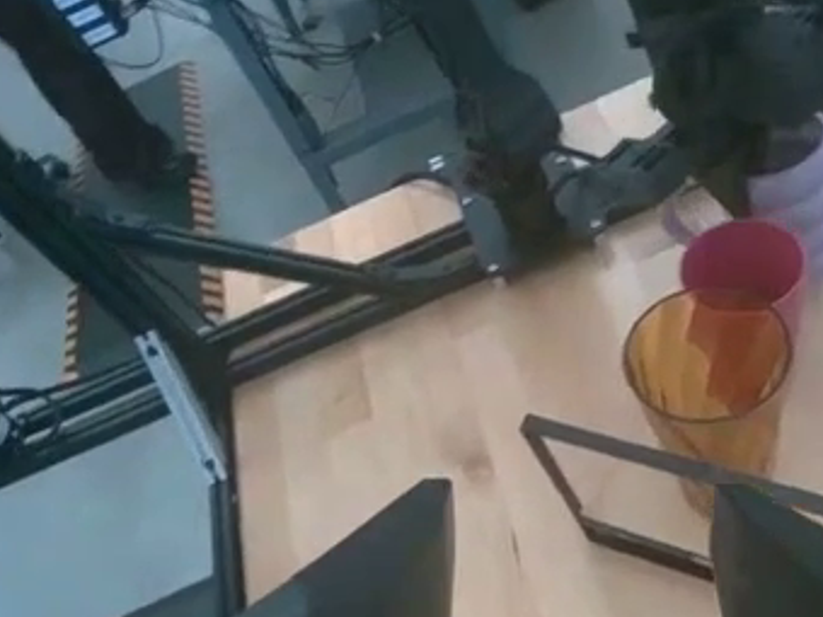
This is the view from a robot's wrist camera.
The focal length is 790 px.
### How far ahead of the fingertips, along the approach axis, is the red cup (centimetres)? Number only.
41.7

### Please estimate how far the tall amber translucent tumbler lies ahead of the gripper tips along its pointing axis. Give it in centimetres. Number only.
36.9

